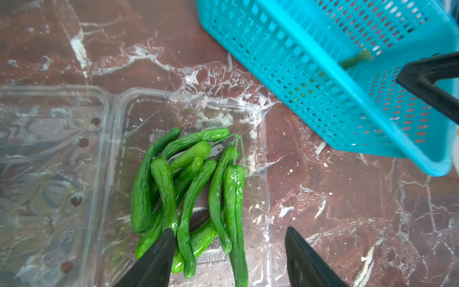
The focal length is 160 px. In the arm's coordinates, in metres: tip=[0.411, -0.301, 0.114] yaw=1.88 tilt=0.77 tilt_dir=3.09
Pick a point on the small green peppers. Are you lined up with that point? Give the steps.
Small green peppers: at (189, 186)
Spot straight below the gripper: (201, 209)
Gap right in the image ≈ -0.017 m
Gap up in the image ≈ 0.025 m
Image right, in the arm's axes = (cos(yaw), sin(yaw)) = (cos(1.88), sin(1.88)) = (-0.304, 0.953)
Image up, in the arm's axes = (-sin(yaw), cos(yaw)) = (-0.953, -0.304)
Move = gap right * image right + gap up * image up = -0.017 * (-0.304, 0.953) + 0.025 * (-0.953, -0.304) = (-0.019, -0.024) m
New position = tip + move = (0.411, -0.301) + (-0.019, -0.024) = (0.392, -0.325) m
Length of the move = sqrt((-0.019)^2 + (-0.024)^2) = 0.031 m
Lined up (within 0.02 m)? 0.031 >= 0.02, so no
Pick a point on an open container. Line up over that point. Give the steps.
Open container: at (174, 116)
Spot straight below the gripper: (201, 209)
Gap right in the image ≈ -0.038 m
Gap up in the image ≈ 0.101 m
Image right, in the arm's axes = (cos(yaw), sin(yaw)) = (cos(1.88), sin(1.88)) = (-0.304, 0.953)
Image up, in the arm's axes = (-sin(yaw), cos(yaw)) = (-0.953, -0.304)
Move = gap right * image right + gap up * image up = -0.038 * (-0.304, 0.953) + 0.101 * (-0.953, -0.304) = (-0.085, -0.067) m
New position = tip + move = (0.411, -0.301) + (-0.085, -0.067) = (0.326, -0.368) m
Length of the move = sqrt((-0.085)^2 + (-0.067)^2) = 0.108 m
Lined up already (within 0.02 m)? 0.108 >= 0.02, so no
